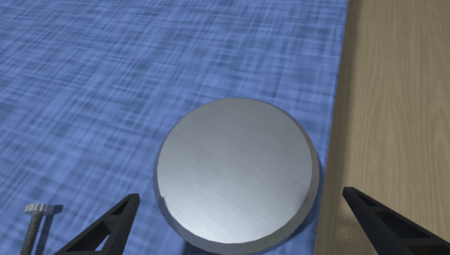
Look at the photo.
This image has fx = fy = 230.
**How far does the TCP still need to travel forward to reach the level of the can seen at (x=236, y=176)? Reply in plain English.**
The forward distance from the fingertips along the gripper's pointing direction to the can seen at (x=236, y=176) is 0.013 meters.

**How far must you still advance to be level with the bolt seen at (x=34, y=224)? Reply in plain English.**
Along the gripper's pointing direction, the bolt seen at (x=34, y=224) lies ahead of the fingertips by 0.028 meters.

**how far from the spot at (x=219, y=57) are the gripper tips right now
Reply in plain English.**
Measured at the fingertips, my distance to the spot at (x=219, y=57) is 0.143 meters.

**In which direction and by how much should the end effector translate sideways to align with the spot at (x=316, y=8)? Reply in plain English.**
Relative to the jaws, the side-to-side position of the spot at (x=316, y=8) is 0.088 meters to the right.

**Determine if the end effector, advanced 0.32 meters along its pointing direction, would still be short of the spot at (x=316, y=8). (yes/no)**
No.

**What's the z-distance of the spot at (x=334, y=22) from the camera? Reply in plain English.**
Measured from the camera, the spot at (x=334, y=22) is 0.215 meters away.

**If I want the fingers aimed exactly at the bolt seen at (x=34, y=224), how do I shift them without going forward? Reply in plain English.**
Getting the TCP in line with the bolt seen at (x=34, y=224) takes 0.120 meters to the left and 0.044 meters down.

